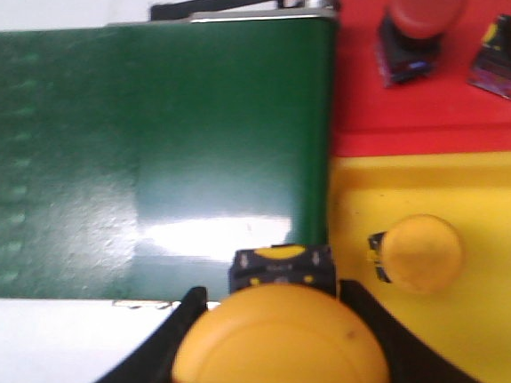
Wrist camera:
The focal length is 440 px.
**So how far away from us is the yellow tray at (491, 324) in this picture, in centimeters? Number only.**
26.9

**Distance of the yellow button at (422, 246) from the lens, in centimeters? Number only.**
20.7

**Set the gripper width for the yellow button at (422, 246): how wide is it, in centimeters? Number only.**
3.7

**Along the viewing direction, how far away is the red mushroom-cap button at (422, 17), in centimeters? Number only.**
22.0

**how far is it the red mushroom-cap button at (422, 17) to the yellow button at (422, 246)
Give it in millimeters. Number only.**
114

